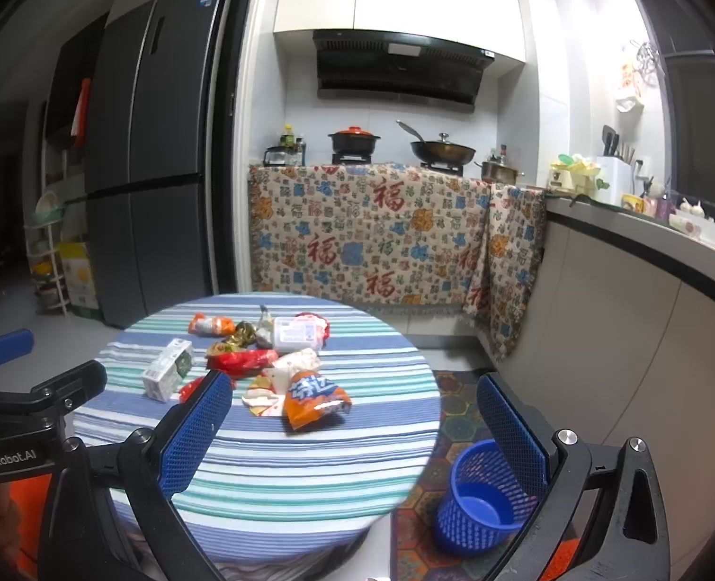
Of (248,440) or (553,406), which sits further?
(553,406)

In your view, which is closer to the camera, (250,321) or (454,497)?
(454,497)

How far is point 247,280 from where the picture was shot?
117.7cm

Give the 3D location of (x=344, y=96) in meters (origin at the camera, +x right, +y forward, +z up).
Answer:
(-0.073, 1.401, 1.118)

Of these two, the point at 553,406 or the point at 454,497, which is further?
the point at 553,406

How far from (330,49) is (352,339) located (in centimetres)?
143.8

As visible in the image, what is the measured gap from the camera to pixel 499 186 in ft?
3.37

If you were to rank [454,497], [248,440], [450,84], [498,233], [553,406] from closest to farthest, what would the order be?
[248,440] < [454,497] < [553,406] < [498,233] < [450,84]

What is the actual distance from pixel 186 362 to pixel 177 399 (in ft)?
0.25

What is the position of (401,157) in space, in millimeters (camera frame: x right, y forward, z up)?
(257, 1553, 771)

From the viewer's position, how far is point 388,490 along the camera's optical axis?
283 millimetres

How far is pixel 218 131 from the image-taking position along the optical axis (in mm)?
900

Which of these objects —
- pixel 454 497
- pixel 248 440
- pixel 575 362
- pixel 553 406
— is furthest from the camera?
pixel 553 406

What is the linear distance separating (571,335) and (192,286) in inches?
56.78

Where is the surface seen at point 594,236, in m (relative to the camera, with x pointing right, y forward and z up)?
(0.616, 0.559, 0.140)

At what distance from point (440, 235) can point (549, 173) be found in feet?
2.18

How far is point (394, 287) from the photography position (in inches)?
47.87

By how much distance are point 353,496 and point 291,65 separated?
1922 millimetres

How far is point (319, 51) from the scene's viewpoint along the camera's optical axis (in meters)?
1.11

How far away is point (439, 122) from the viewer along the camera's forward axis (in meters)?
1.46

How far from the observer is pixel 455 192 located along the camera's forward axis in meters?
1.05

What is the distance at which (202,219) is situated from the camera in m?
1.05

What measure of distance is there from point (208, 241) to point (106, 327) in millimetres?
1017
